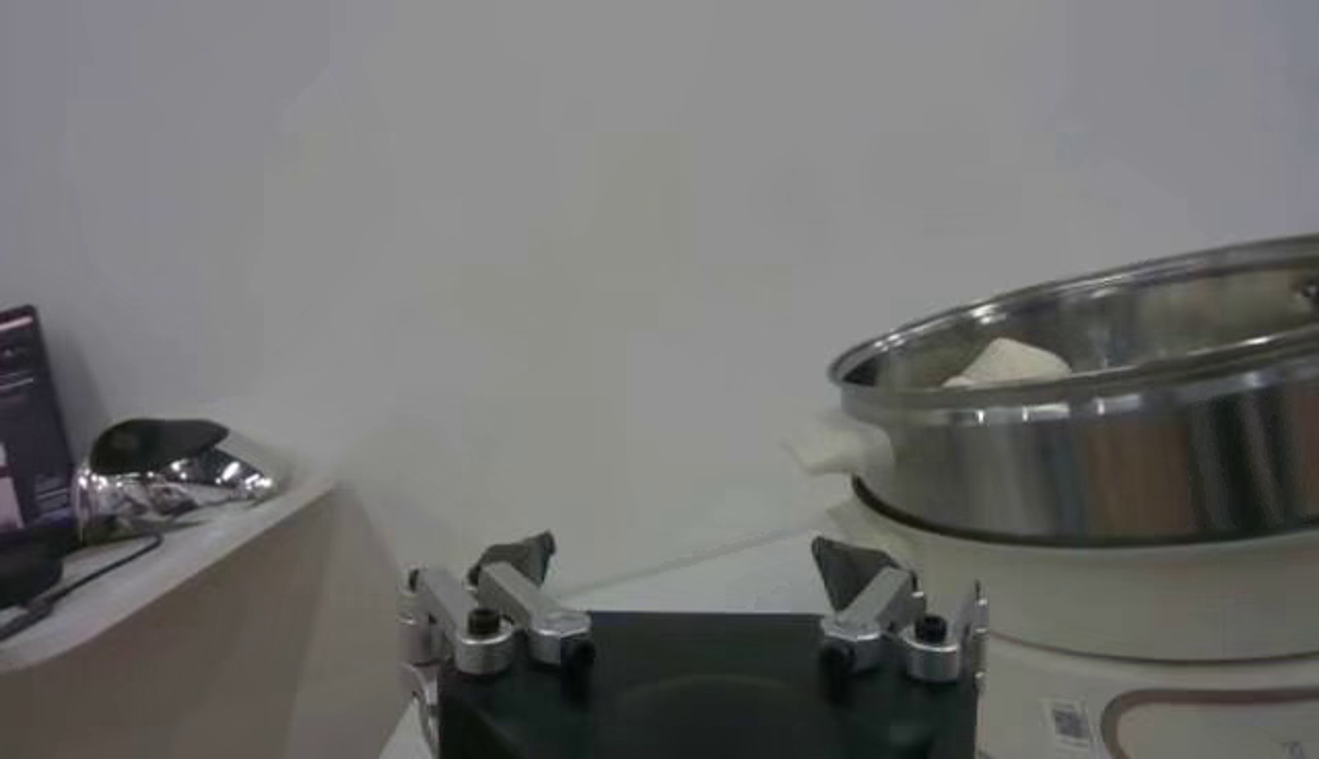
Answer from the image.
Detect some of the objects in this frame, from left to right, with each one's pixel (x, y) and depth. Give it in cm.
1. black box: [36, 458]; 69.5 cm
2. white electric cooker: [1124, 463]; 26.8 cm

